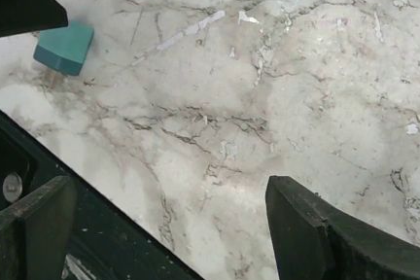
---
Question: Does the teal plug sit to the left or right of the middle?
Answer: Left

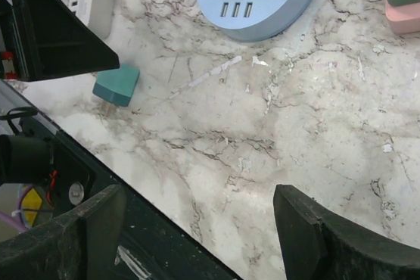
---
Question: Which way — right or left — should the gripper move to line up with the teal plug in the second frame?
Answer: Left

